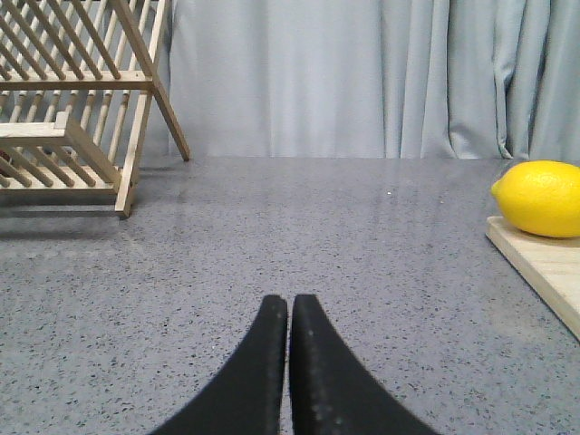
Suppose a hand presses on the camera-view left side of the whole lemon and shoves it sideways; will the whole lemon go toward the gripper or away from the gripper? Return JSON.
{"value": "away from the gripper"}
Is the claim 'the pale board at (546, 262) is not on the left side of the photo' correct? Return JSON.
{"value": "yes"}
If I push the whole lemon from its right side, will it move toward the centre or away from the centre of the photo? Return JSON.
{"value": "toward the centre"}
